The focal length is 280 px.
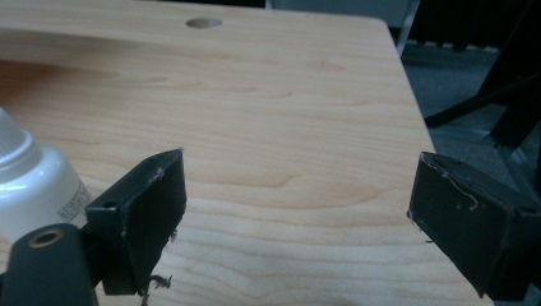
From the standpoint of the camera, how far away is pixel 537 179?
1.079 m

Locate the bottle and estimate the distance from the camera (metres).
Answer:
[31, 185], 0.096 metres

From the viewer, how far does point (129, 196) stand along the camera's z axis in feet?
0.215

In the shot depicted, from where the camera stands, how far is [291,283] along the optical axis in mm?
121

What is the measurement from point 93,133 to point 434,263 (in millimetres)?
225

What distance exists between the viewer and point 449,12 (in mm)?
1564

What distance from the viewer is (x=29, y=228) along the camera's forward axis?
0.331 ft

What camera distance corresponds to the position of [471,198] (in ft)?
0.230

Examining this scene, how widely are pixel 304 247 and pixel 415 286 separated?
0.051 metres

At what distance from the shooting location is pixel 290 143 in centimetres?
19.4

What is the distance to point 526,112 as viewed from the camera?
44.27 inches

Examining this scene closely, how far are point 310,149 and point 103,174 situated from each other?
0.131 m

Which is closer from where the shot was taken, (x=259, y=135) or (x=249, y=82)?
(x=259, y=135)

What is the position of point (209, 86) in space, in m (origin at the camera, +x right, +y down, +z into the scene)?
(-0.054, -0.061, 0.251)

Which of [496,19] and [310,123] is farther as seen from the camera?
[496,19]

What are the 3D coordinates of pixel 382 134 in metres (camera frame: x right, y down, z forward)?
(0.083, -0.014, 0.204)

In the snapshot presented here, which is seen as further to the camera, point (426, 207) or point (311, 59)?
point (311, 59)

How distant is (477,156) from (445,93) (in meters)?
0.487
